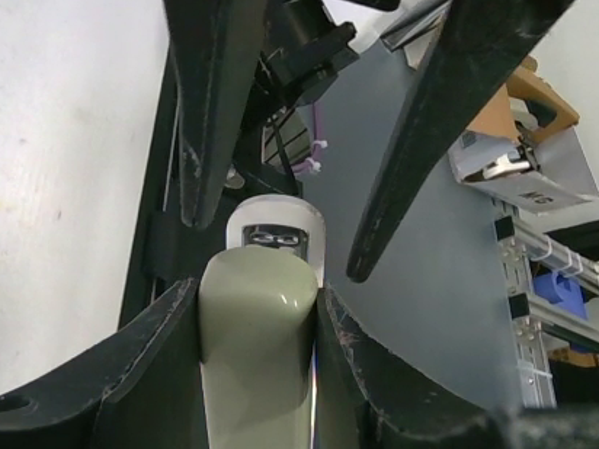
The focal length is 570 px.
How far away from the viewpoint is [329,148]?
0.631 metres

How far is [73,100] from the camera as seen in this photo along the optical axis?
1.406 feet

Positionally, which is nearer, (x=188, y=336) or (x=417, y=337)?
(x=188, y=336)

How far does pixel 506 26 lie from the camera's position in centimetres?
11.0

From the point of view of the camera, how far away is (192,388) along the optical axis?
136 mm

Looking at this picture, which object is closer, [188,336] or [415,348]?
[188,336]

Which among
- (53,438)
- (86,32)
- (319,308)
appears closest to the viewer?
(53,438)

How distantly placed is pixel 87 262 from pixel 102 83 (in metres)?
0.153

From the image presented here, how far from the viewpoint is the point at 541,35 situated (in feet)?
0.362

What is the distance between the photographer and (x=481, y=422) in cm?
3.8

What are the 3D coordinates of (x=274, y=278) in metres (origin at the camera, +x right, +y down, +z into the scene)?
(-0.006, 0.012, 0.132)

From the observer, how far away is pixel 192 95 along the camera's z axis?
131mm

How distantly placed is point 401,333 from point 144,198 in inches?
12.17

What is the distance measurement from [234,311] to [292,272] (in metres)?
0.016

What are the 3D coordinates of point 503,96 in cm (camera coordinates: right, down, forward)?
(26.0, -16.3, 74.0)

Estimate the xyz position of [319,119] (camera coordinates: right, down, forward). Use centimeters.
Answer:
(2.1, -11.5, 63.6)

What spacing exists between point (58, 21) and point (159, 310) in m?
0.406

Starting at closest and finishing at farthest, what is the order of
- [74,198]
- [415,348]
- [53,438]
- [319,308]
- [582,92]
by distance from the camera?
[53,438] < [319,308] < [74,198] < [415,348] < [582,92]

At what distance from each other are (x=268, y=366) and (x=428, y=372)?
0.507m

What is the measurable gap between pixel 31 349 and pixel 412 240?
45.1 cm

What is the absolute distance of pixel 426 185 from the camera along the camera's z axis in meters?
0.744

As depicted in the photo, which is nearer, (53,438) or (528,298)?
(53,438)

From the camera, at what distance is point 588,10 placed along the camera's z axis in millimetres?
2378
